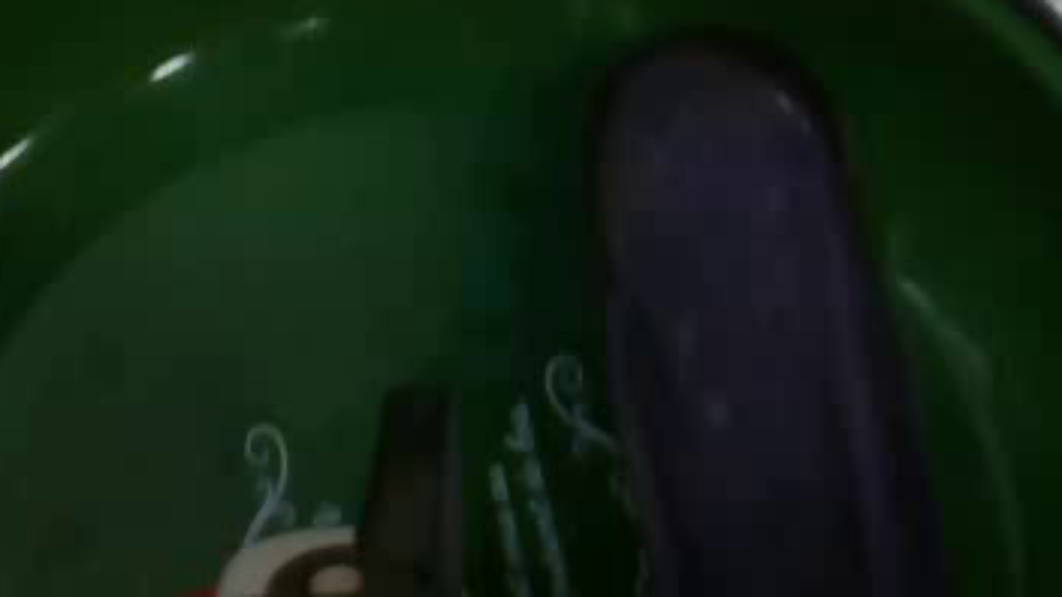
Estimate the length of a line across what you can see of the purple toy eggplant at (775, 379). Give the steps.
True size ≈ 3.4 cm
Opposite edges: (617, 415), (897, 353)
Apparent size = sqrt((897 - 617)^2 + (415 - 353)^2) = 287 px
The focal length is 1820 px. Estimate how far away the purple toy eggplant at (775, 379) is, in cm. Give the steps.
Depth = focal length * true size / apparent size = 1820 * 3.4 / 287 = 21.6 cm
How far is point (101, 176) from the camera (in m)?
0.26
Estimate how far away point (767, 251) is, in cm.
21.8
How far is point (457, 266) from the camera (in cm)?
26.3
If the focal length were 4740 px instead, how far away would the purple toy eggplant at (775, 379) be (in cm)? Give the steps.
Depth = focal length * true size / apparent size = 4740 * 3.4 / 287 = 56.2 cm
